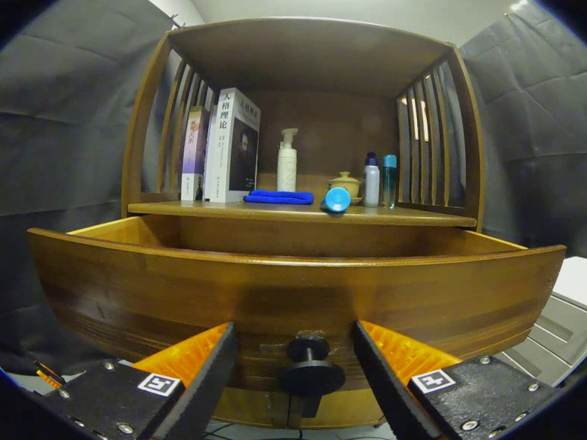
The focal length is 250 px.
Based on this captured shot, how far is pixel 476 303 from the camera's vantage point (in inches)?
5.60

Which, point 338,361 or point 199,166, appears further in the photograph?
point 199,166

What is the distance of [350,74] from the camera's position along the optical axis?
1.625ft

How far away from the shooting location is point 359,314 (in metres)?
0.140

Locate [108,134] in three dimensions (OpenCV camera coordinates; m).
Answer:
(-0.749, -0.399, 0.729)

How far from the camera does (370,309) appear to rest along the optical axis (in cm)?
14.0

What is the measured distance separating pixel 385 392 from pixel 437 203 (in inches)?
18.16

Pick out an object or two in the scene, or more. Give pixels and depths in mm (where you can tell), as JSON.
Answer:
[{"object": "small lidded cup", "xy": [344, 182]}, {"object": "white pump bottle", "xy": [287, 160], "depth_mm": 546}, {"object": "blue cloth", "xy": [278, 197], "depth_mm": 506}, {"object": "drawer knob", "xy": [311, 366], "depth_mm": 106}, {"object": "countertop", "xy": [226, 209], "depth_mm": 313}]

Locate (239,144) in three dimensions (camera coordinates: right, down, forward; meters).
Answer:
(-0.113, -0.181, 0.484)

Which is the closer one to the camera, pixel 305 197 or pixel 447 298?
pixel 447 298

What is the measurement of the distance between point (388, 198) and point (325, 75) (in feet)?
1.277

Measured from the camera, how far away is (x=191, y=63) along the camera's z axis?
412 millimetres

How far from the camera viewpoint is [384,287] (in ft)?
0.452

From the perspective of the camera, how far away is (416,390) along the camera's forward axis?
0.192 feet

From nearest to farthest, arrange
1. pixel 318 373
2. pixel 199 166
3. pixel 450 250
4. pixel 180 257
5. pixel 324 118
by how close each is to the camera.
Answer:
pixel 318 373 → pixel 180 257 → pixel 450 250 → pixel 199 166 → pixel 324 118

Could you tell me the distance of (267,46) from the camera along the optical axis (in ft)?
1.235

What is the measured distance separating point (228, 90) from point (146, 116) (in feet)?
0.633

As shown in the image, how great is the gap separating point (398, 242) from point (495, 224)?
0.945 meters
